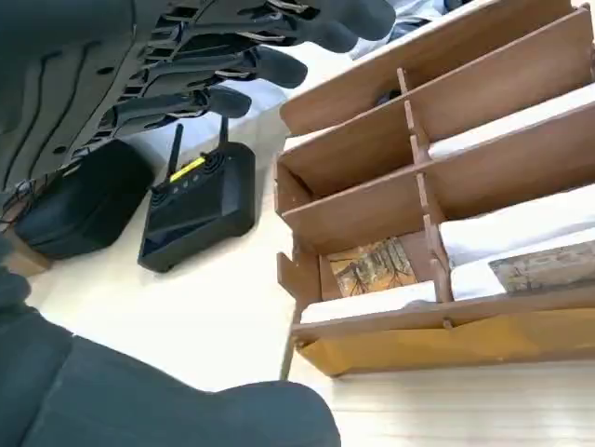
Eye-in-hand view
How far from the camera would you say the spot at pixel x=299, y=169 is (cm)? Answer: about 28 centimetres
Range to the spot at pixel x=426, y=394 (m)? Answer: about 0.23 metres
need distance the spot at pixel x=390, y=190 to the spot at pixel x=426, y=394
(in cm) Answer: about 12 centimetres
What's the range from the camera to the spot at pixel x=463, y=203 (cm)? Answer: about 24 centimetres
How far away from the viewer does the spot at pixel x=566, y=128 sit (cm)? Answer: about 19 centimetres
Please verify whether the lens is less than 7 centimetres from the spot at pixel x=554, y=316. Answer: no
